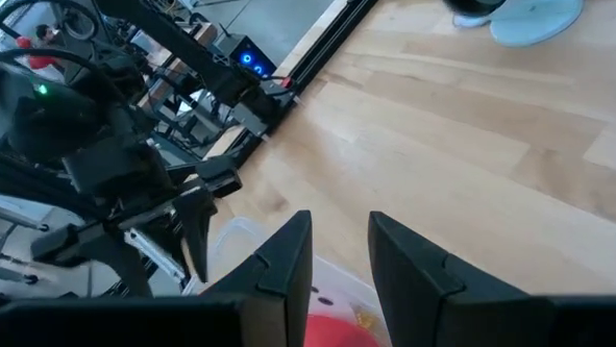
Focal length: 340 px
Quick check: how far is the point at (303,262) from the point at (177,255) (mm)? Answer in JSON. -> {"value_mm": 713}
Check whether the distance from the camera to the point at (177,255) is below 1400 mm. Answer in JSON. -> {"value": true}
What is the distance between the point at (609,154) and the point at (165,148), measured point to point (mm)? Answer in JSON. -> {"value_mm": 1972}
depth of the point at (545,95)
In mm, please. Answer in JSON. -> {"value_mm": 381}
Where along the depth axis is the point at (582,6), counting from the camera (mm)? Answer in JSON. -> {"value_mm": 410}
